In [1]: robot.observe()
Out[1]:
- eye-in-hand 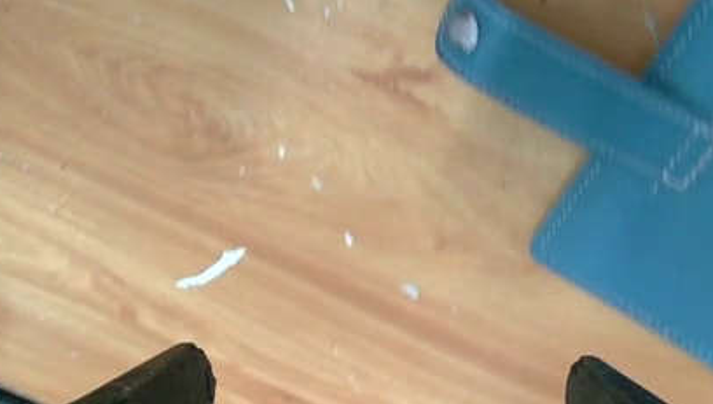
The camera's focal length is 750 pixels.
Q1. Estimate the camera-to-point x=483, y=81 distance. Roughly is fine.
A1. It's 20 cm away.

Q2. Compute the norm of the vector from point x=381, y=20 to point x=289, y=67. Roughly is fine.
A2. About 3 cm, straight-line.

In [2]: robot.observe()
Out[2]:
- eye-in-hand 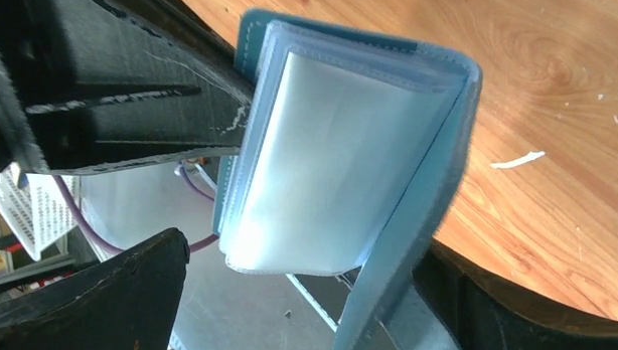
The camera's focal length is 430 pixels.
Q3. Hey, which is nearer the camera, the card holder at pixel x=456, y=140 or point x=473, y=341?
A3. Point x=473, y=341 is in front.

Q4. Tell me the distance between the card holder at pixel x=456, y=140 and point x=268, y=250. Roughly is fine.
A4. Around 7 cm.

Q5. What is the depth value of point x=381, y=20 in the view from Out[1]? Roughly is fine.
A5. About 21 cm.

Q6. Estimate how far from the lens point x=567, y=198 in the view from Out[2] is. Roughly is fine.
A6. It's roughly 25 cm from the lens.

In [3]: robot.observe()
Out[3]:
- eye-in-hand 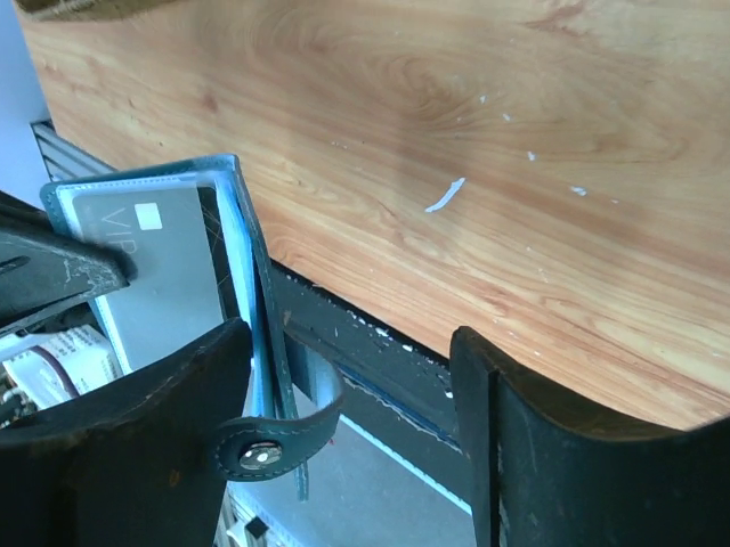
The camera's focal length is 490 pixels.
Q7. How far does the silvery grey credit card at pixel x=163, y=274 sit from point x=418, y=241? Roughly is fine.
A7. I'd say 15 cm.

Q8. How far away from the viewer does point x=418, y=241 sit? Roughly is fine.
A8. About 29 cm.

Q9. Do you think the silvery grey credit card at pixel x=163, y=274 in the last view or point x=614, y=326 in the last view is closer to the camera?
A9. I'd say the silvery grey credit card at pixel x=163, y=274 in the last view.

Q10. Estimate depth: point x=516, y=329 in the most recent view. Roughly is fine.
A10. 27 cm.

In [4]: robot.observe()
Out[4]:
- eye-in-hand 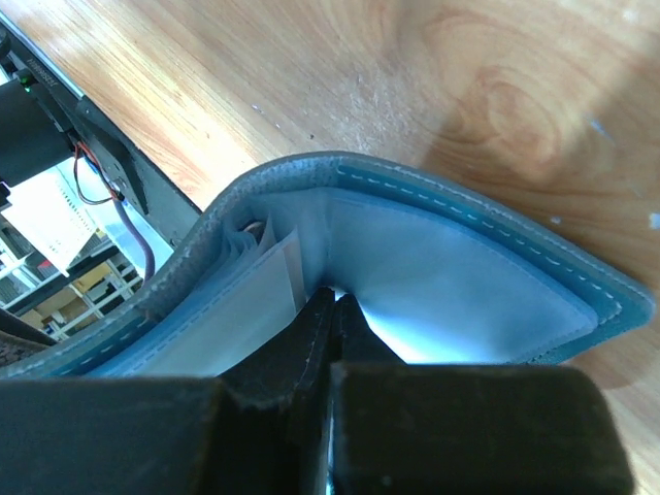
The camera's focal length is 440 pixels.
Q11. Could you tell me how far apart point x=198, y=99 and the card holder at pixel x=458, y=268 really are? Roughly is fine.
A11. roughly 12 cm

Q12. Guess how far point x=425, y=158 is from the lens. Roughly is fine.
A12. The camera is 9 cm from point x=425, y=158.

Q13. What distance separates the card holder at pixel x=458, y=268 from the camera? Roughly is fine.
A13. About 9 cm.

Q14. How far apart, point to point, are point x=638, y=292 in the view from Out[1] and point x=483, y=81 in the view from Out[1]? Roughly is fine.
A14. Straight line: 8 cm.

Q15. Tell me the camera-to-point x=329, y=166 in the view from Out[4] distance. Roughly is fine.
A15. The camera is 8 cm from point x=329, y=166 in the view from Out[4].

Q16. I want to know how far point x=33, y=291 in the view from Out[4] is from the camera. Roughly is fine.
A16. About 396 cm.

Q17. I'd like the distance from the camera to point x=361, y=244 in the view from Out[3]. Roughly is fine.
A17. Its depth is about 33 cm.

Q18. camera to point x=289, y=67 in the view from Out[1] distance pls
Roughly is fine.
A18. That's 22 cm.

